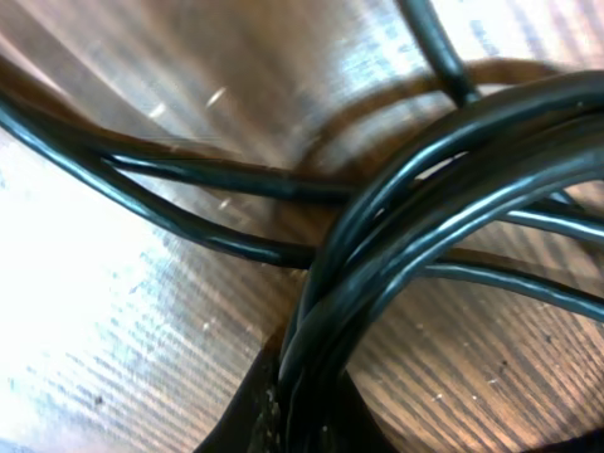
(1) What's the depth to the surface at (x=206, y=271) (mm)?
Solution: That's 85 millimeters.
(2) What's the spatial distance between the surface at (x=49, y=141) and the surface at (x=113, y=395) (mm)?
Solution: approx 61 millimeters
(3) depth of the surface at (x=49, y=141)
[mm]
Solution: Roughly 71 millimeters from the viewpoint.
